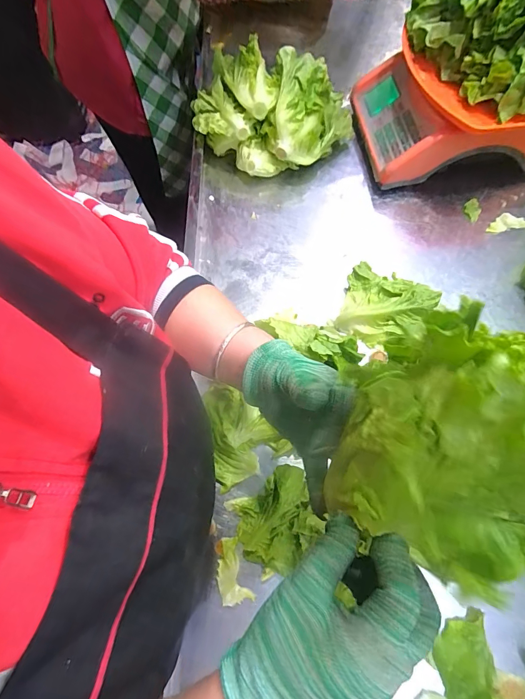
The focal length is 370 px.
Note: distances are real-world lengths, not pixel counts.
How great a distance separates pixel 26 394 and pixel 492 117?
681mm

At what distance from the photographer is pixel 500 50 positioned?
0.518m

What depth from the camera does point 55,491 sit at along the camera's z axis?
20.3cm

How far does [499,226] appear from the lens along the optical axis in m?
0.617

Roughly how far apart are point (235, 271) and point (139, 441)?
0.395 meters

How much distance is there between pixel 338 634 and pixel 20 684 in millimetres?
150

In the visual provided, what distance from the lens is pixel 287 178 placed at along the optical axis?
66.9 centimetres

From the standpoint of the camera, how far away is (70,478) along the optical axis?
0.210 m

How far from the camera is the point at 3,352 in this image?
0.168 m

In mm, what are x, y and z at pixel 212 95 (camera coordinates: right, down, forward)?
(-89, -440, 665)

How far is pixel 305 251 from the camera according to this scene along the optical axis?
0.610 metres

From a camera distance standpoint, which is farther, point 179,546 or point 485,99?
point 485,99

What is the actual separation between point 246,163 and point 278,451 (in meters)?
0.482

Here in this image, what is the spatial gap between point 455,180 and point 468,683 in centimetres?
75.1

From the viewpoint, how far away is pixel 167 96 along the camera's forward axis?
32.53 inches

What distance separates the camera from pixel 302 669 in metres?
0.175

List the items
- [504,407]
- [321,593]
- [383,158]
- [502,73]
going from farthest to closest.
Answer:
1. [383,158]
2. [502,73]
3. [321,593]
4. [504,407]

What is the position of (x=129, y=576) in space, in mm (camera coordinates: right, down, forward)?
(-78, 133, 205)

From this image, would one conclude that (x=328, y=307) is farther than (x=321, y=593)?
Yes

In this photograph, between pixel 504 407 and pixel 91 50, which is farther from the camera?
pixel 91 50

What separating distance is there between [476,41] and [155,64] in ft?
1.896

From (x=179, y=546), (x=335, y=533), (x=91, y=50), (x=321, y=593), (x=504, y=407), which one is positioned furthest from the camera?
(x=91, y=50)

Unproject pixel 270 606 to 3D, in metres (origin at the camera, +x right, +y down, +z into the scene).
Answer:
(0.004, 0.148, 0.202)
